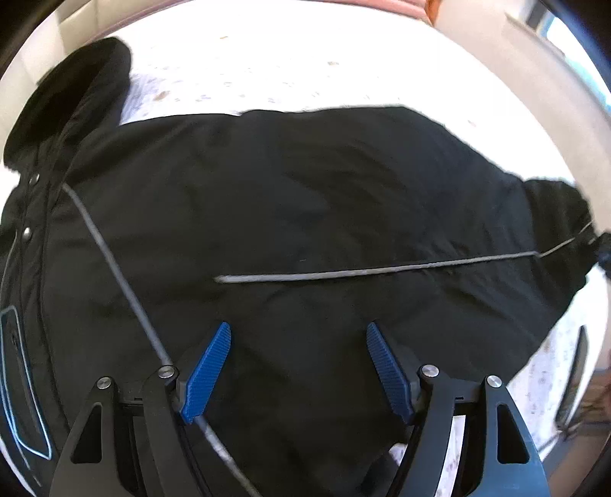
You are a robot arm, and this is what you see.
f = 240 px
Of point (431, 185) and the grey piping seen at (382, 270), the lower depth value goes to the grey piping seen at (382, 270).
Of point (251, 246) and point (463, 100), the one with the larger depth is point (463, 100).
The photo places the black jacket seen at (306, 199) at a depth of 5.6 in.
The camera sees point (168, 131) at a depth of 5.9 in.
The camera sees point (409, 234) at a depth of 5.6 in.
Measured in 3D, the distance from point (159, 114) to the black jacket seen at (306, 199) is 8.7 in.
In the comparison between point (314, 340) and point (159, 114), the closer to the camera is point (314, 340).
The straight-line distance between point (168, 131) and the grey piping seen at (382, 270) is 7.5 in.
